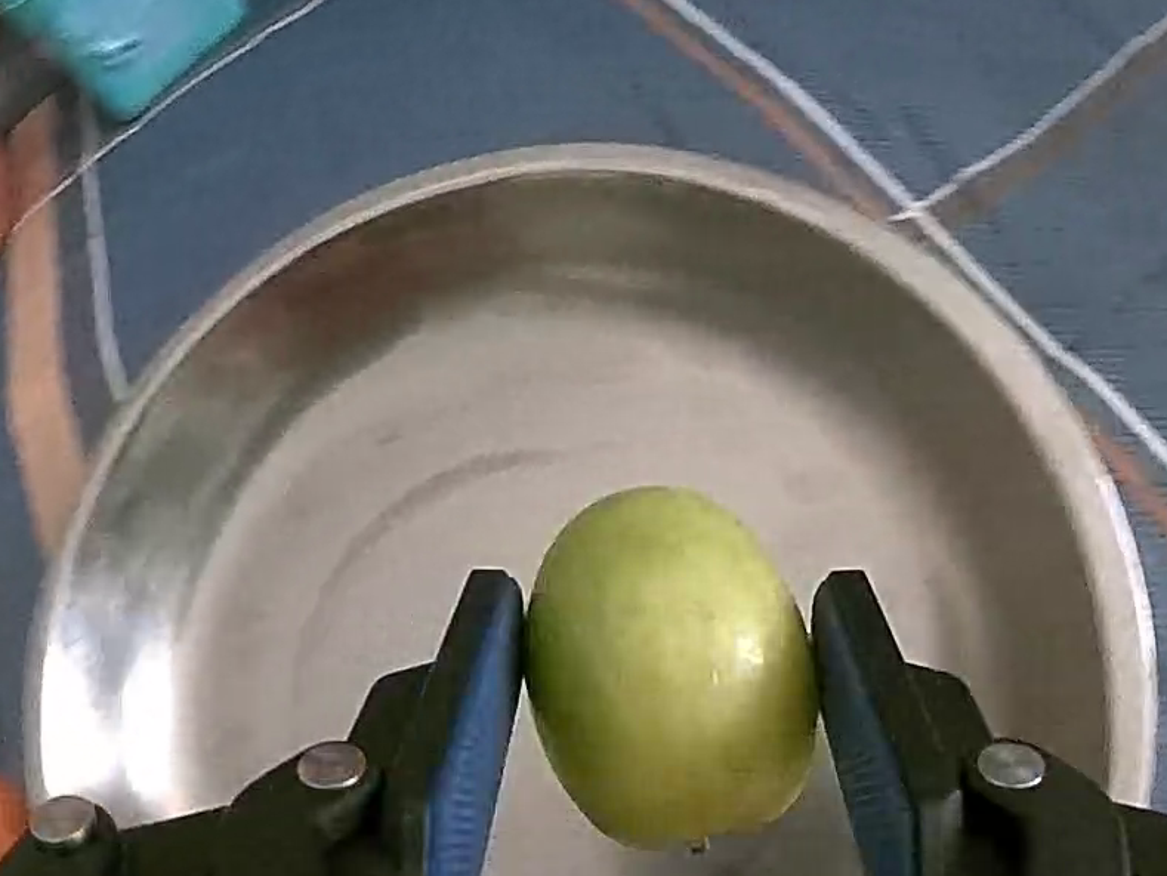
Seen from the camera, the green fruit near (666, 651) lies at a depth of 10 cm.
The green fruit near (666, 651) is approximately 4 cm in width.
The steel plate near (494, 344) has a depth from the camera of 21 cm.
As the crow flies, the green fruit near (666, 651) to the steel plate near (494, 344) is 12 cm.
